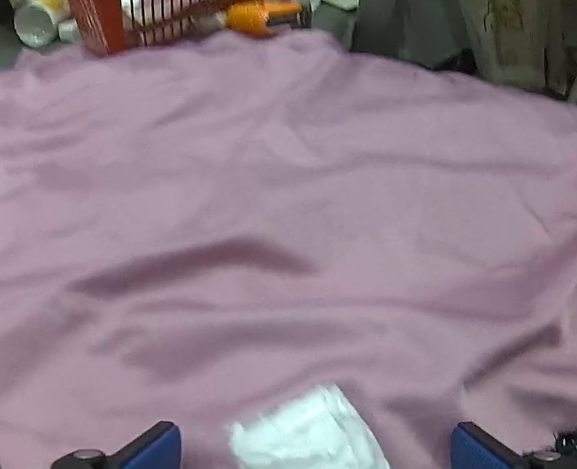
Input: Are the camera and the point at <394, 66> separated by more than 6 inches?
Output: Yep.
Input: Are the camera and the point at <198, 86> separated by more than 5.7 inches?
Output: Yep.
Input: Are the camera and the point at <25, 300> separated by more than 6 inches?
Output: Yep.
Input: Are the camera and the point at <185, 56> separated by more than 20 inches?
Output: Nope.
